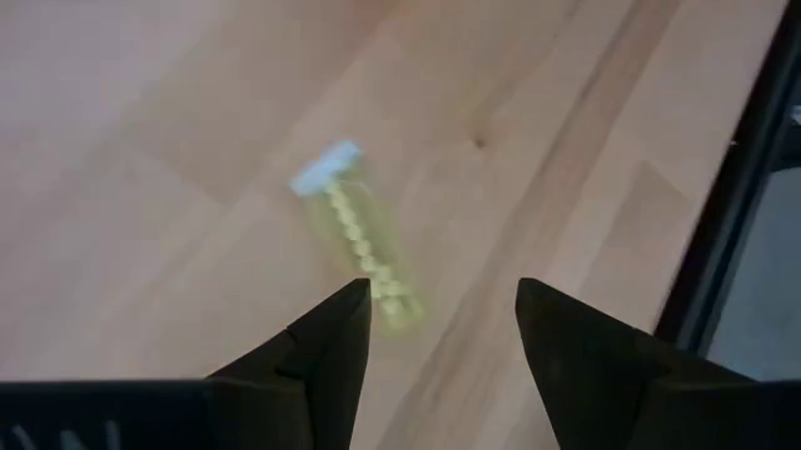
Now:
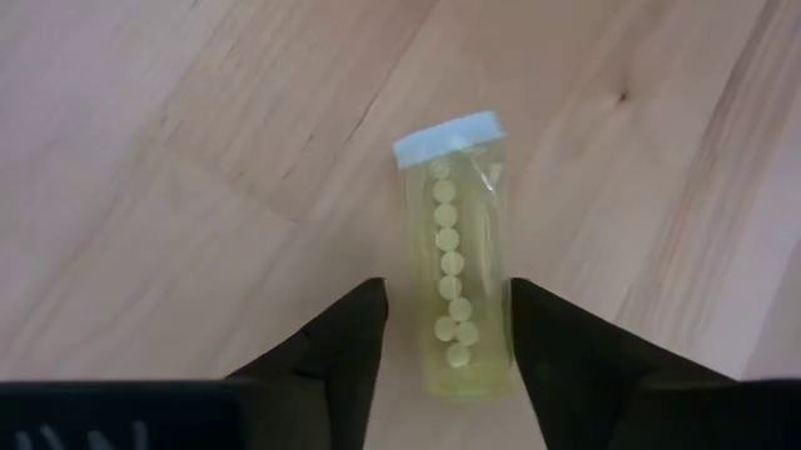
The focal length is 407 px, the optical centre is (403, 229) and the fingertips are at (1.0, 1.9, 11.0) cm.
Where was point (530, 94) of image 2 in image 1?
[408, 136]
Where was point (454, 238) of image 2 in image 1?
[357, 230]
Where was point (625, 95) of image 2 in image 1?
[481, 143]
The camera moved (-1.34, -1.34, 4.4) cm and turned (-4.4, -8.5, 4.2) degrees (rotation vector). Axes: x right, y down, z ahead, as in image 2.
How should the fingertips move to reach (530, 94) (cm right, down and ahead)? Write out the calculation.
Same point in image 1: (408, 136)
Lens distortion: small
Without the rotation = (408, 136) rotated by (4.4, 8.5, -4.2) degrees = (461, 99)
Parallax in x = 461 - 530 = -69 px
Pixels from centre = 461 - 403 = 58 px
Depth = (focal length × move right - pixels from centre × move ahead) / parallax = (407 × (-1.34) - 58 × 4.4) / (-69) = (-545.38 - 255.2) / (-69) = -800.58 / (-69) = 11.6 cm
Right of the camera = (x - centre x) × depth / focal length = (530 - 403) × 11.6 / 407 = 3.6 cm
Down from the camera = (y - centre y) × depth / focal length = (94 - 229) × 11.6 / 407 = -3.8 cm
From the fingertips = (right, down, depth) - fingertips = (3.6, -3.8, 11.6) - (1.0, 1.9, 11.0) = (2.6, -5.7, 0.6) cm
Would the fingertips close on that exact spot? no
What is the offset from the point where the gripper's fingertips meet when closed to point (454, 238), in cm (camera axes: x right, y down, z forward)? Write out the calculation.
Same point in image 1: (357, 230)
Lens distortion: small
Without the rotation = (357, 230) rotated by (4.4, 8.5, -4.2) degrees = (417, 200)
Parallax in y = 200 - 238 = -38 px
Pixels from centre = 200 - 229 = -29 px
Depth = (focal length × move down - pixels from centre × move ahead) / parallax = (407 × (-1.34) - (-29) × 4.4) / (-38) = (-545.38 - (-127.6)) / (-38) = -417.78 / (-38) = 11.0 cm
Right of the camera = (x - centre x) × depth / focal length = (454 - 403) × 11.0 / 407 = 1.4 cm
Down from the camera = (y - centre y) × depth / focal length = (238 - 229) × 11.0 / 407 = 0.2 cm
From the fingertips = (right, down, depth) - fingertips = (1.4, 0.2, 11.0) - (1.0, 1.9, 11.0) = (0.4, -1.7, 0.0) cm
Would the fingertips close on that exact spot? maybe
